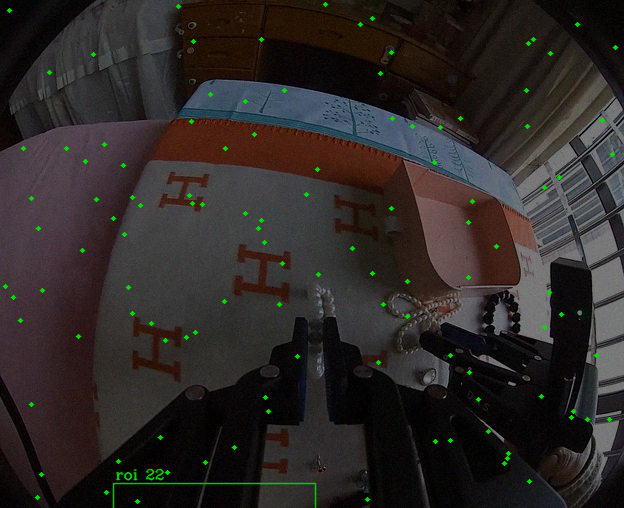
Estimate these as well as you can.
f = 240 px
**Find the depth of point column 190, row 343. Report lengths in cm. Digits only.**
16.4

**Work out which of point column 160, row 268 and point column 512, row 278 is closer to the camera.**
point column 160, row 268

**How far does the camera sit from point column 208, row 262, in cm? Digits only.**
18.7

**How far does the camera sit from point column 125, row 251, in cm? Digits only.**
17.2

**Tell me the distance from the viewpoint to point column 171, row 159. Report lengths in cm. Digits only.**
21.1

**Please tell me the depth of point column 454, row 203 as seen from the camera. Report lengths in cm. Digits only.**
27.1

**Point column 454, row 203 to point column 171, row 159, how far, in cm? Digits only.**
35.0

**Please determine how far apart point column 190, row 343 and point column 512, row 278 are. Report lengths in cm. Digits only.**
35.6

